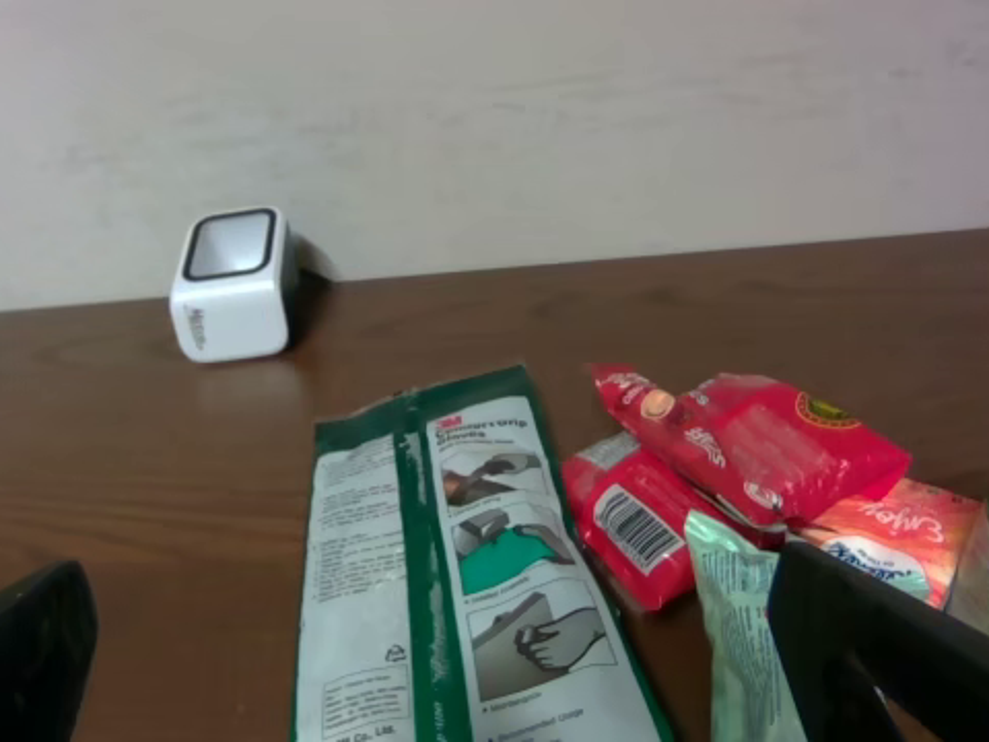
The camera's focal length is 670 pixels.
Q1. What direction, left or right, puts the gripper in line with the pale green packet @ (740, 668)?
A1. Right

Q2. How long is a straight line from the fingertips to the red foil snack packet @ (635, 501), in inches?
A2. 8.6in

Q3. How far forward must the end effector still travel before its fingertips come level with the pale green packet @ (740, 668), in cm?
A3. 8.8cm

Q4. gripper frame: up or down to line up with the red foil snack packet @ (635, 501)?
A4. Down

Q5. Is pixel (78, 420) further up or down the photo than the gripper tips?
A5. Up

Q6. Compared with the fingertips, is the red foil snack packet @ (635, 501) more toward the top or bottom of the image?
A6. Top

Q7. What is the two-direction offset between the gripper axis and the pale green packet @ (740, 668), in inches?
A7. 4.2in right / 4.4in down

